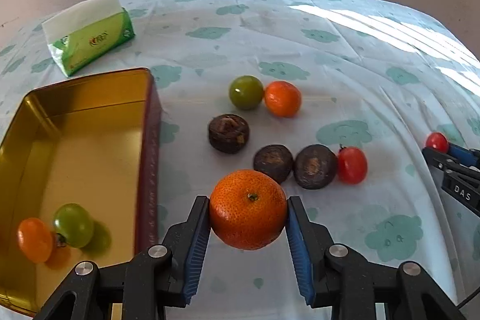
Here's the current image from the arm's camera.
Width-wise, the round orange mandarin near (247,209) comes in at 3.4 centimeters.
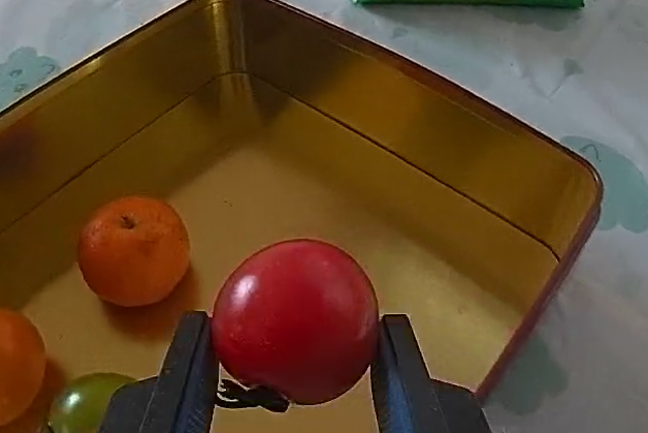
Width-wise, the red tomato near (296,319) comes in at 3.0 centimeters.
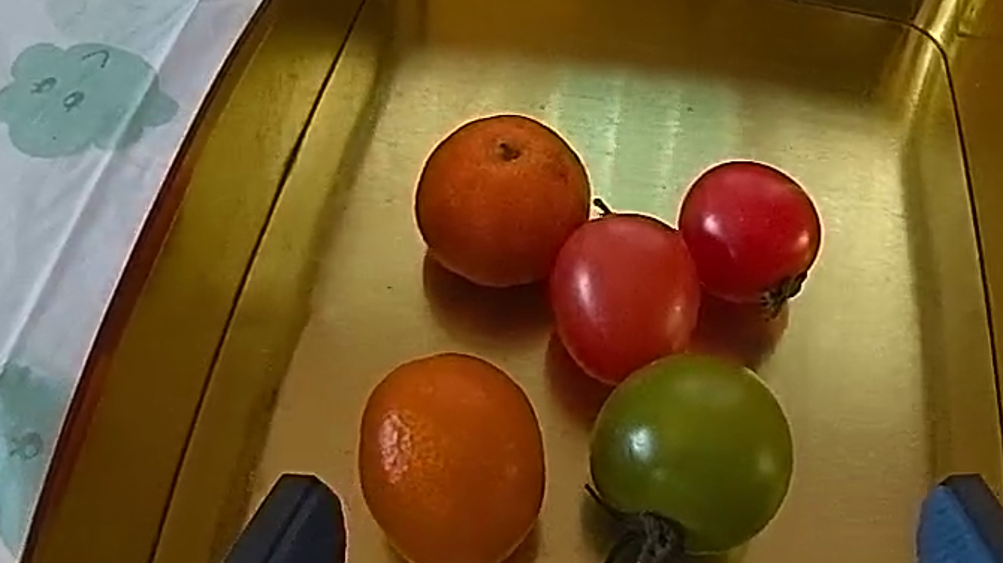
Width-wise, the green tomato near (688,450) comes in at 3.7 centimeters.
